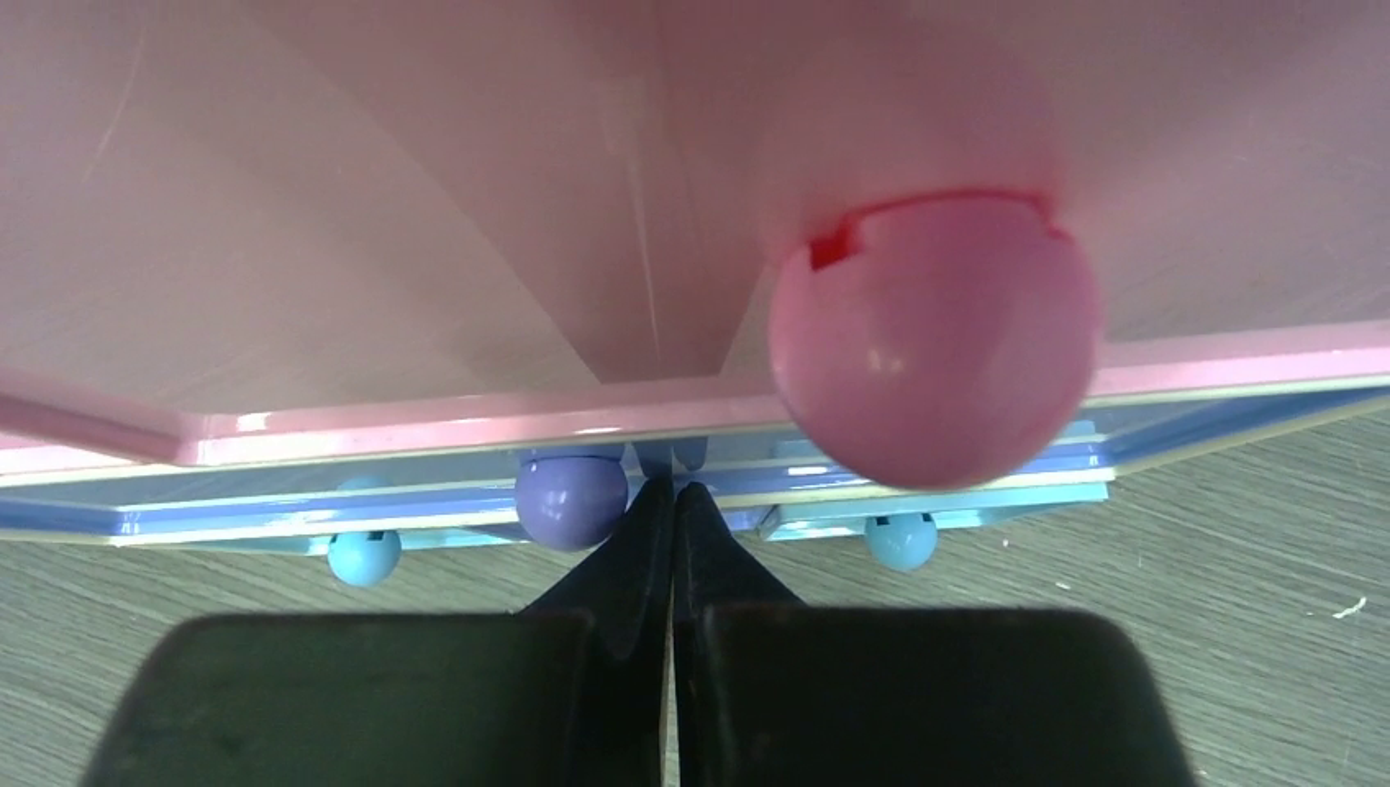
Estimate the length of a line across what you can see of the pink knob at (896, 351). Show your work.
Real span ≈ 2.6 cm
Endpoints: (776, 380), (1098, 305)
Span in the image = √((1098 - 776)² + (380 - 305)²) = 331 px
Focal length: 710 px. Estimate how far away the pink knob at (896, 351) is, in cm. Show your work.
Depth = focal length × real span / span in the image = 710 × 2.6 / 331 = 5.6 cm
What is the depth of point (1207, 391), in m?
0.080
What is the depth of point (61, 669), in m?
0.234
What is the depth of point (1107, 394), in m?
0.080
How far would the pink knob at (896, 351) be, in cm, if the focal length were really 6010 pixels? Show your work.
Depth = focal length × real span / span in the image = 6010 × 2.6 / 331 = 47.2 cm
